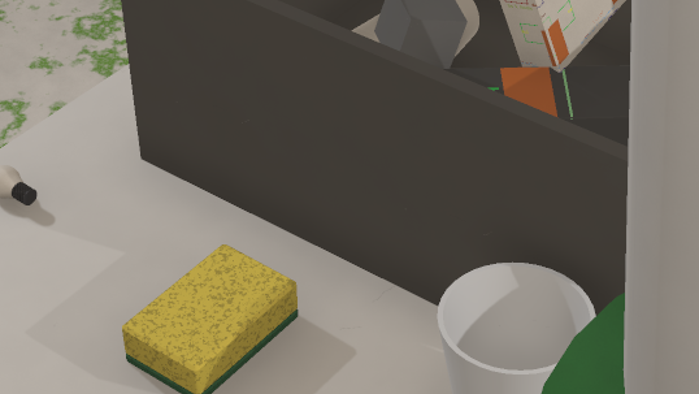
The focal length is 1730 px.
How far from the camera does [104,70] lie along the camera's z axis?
262.6 centimetres

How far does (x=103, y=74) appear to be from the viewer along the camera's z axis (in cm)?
261.8

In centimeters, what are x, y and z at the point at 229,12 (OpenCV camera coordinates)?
(-7.1, -10.9, 102.3)

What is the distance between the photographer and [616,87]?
1055 mm

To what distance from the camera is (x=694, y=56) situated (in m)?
0.522

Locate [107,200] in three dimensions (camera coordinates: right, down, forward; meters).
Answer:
(-0.158, 0.002, 1.135)

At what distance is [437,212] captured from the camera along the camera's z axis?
100.6cm

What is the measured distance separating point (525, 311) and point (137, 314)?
22.7 centimetres

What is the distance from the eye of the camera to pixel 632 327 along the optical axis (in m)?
0.636

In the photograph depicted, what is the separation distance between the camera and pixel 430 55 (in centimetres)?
104.0

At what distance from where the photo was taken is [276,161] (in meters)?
1.075

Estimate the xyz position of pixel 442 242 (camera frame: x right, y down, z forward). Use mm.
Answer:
(55, 27, 1018)

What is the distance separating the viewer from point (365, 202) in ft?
3.418
